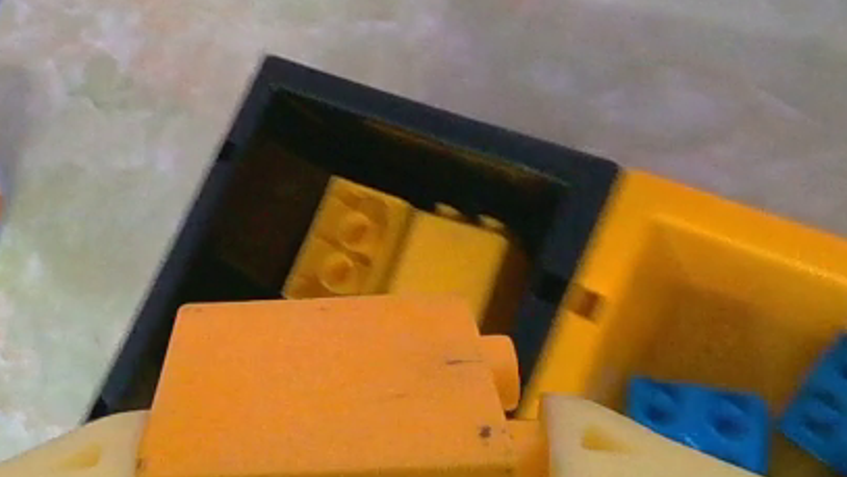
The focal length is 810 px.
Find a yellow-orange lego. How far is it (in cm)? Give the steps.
Pixel: (329, 457)
Edges: (138, 465), (515, 465)
Apparent span = 515 - 138 = 377 px
Real span: about 3.5 cm
Distance from the camera = focal length * real span / apparent span = 810 * 3.5 / 377 = 7.5 cm
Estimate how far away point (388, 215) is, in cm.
28.5
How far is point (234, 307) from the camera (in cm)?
9.6
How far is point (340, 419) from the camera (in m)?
0.077
